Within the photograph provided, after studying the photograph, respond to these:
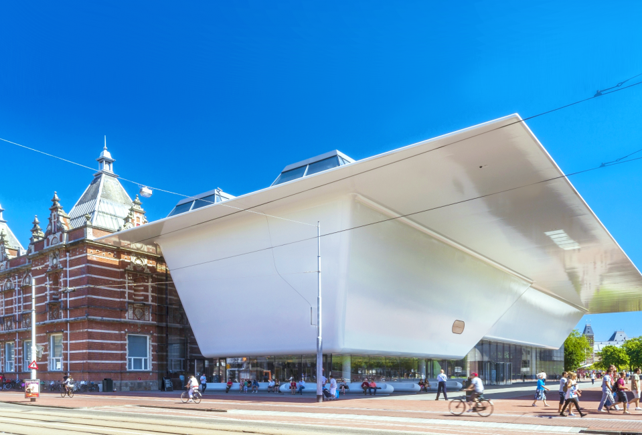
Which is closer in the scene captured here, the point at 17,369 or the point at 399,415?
the point at 399,415

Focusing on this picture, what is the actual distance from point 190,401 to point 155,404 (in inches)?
85.1

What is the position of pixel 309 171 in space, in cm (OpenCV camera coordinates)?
(-72, -289, 3422)

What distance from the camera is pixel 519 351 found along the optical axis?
60.1 m

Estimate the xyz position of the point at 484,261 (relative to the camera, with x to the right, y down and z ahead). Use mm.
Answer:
(12866, 3454, 42781)

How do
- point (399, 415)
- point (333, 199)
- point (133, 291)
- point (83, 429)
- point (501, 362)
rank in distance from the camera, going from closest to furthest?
point (83, 429) < point (399, 415) < point (333, 199) < point (133, 291) < point (501, 362)

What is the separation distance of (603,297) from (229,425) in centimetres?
5896

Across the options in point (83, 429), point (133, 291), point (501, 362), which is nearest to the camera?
point (83, 429)

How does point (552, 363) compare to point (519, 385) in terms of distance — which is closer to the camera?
point (519, 385)

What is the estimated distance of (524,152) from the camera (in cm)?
2214

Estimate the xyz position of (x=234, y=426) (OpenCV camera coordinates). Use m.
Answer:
(-2.47, 5.99, 15.54)

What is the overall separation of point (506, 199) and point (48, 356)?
34.5 meters

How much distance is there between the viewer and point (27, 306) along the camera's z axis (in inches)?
1746

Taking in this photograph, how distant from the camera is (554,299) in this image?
64.4 meters

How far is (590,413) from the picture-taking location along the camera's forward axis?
2055cm

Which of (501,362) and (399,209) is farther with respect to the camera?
(501,362)

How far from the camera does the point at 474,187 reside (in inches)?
1043

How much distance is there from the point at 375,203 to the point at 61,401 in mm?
19408

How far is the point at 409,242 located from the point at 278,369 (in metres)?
11.8

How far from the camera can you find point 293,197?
29516 millimetres

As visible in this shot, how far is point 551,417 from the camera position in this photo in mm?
18938

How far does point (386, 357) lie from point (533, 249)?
13.8 m

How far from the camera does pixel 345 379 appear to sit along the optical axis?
1310 inches
